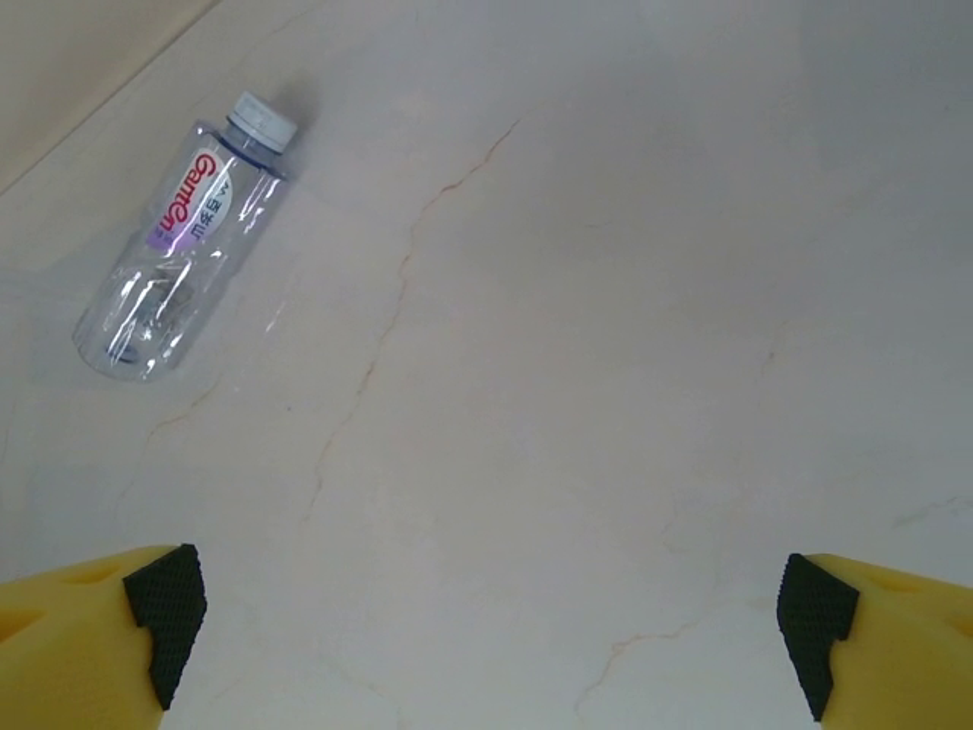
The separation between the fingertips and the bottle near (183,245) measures 0.30 m.
